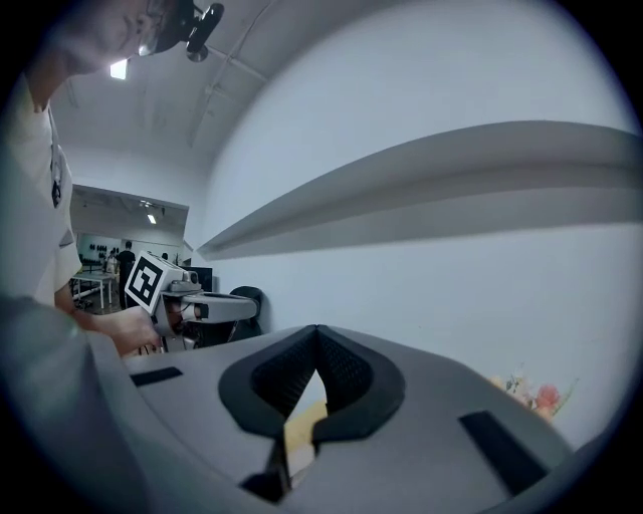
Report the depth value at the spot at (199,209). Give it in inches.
About 83.0 inches

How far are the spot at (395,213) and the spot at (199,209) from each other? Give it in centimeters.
About 290.2 centimeters

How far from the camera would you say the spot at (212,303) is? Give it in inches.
About 6.8 inches

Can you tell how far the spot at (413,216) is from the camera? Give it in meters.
About 0.358 meters

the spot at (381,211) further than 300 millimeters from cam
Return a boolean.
True

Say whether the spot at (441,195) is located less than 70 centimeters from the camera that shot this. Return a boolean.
True

